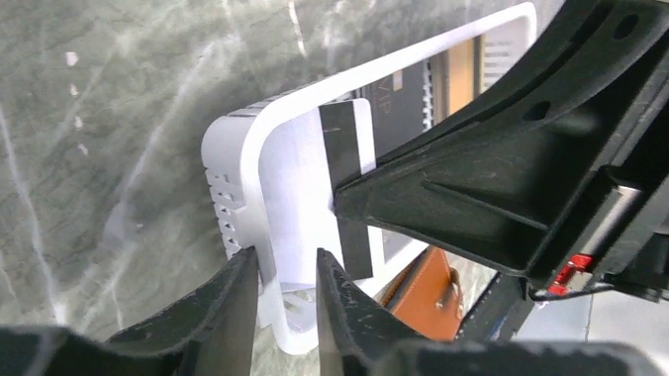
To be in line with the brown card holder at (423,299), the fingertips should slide 0.092 m to the right.
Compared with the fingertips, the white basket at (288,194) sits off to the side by 0.002 m to the left.
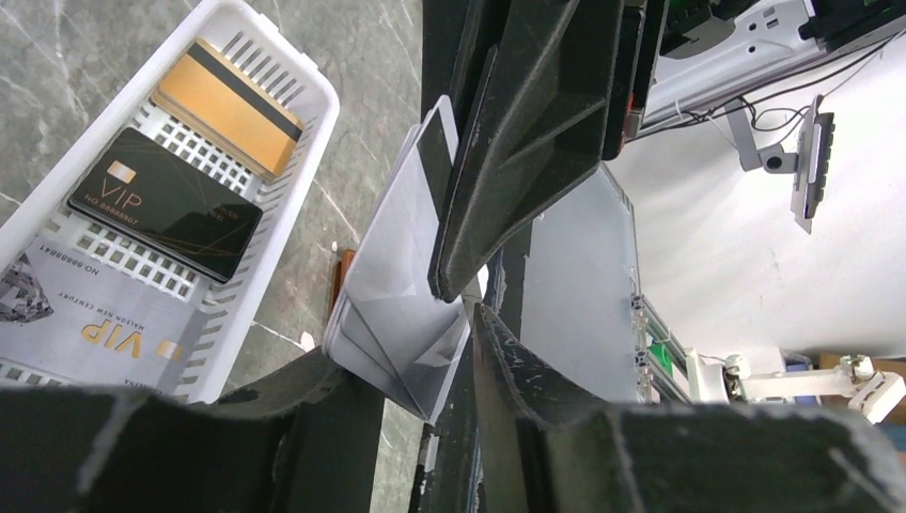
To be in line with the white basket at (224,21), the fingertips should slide 0.147 m to the left.
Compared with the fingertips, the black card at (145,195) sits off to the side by 0.161 m to the left.
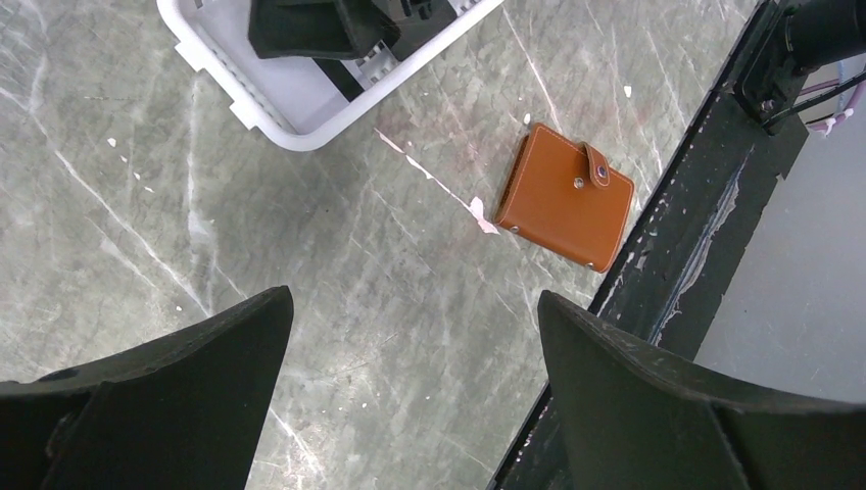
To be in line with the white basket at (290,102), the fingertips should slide 0.081 m to the left.
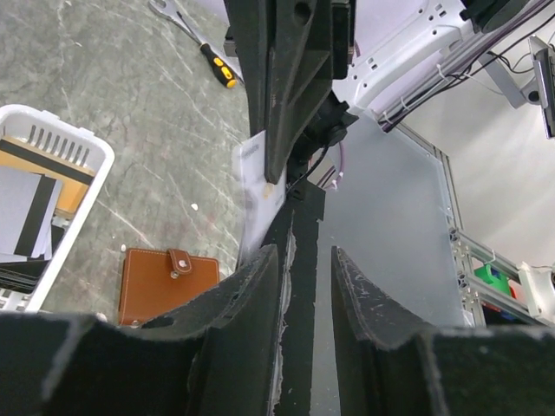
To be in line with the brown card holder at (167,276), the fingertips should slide 0.161 m to the left.
